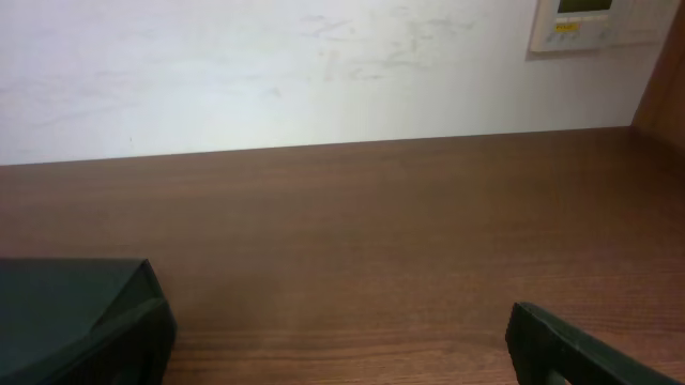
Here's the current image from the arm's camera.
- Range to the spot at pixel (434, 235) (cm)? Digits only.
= 39.4
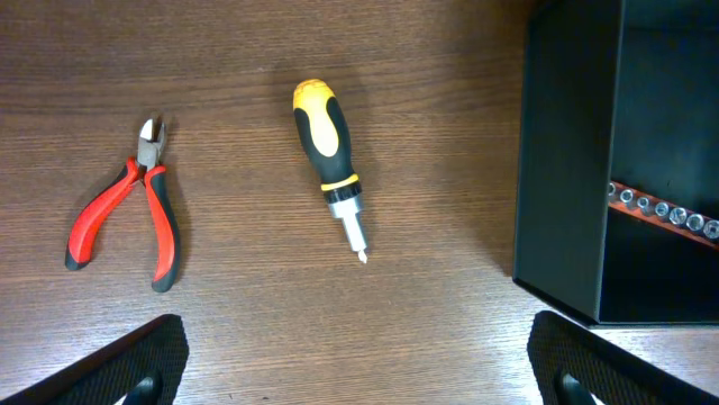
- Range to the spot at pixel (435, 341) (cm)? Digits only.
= 25.9
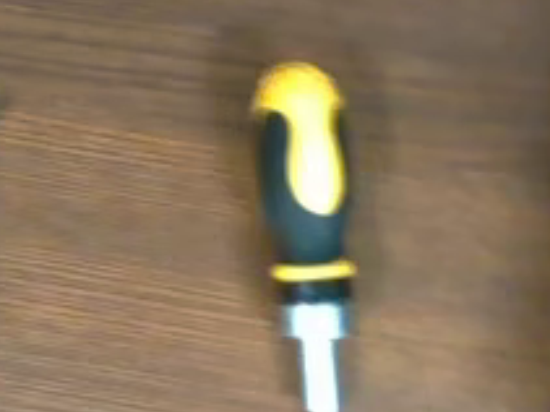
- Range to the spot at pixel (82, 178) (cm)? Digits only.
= 28.0
